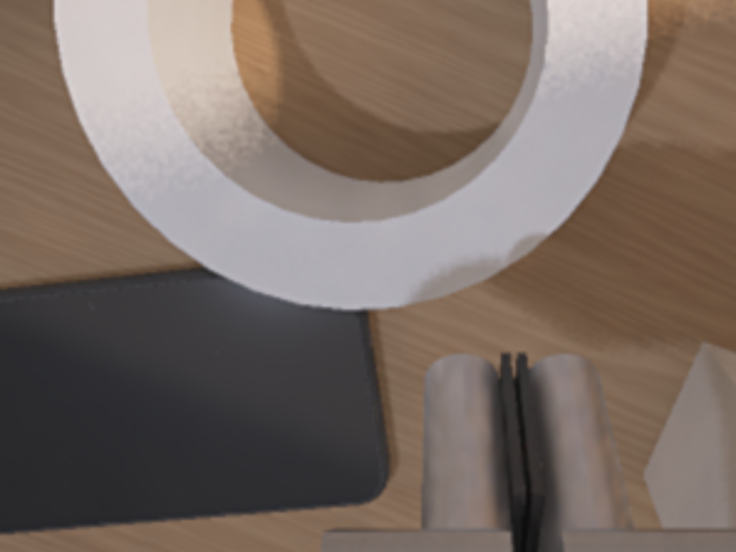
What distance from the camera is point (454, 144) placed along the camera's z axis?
0.190 meters

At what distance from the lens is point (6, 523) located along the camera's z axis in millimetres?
233

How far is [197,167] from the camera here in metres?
0.152

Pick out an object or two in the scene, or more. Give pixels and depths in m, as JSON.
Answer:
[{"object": "phone", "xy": [110, 404], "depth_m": 0.217}]

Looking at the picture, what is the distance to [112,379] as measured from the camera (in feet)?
0.703

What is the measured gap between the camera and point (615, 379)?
201 mm

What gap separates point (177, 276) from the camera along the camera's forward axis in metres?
0.204

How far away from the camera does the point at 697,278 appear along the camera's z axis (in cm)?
19.0
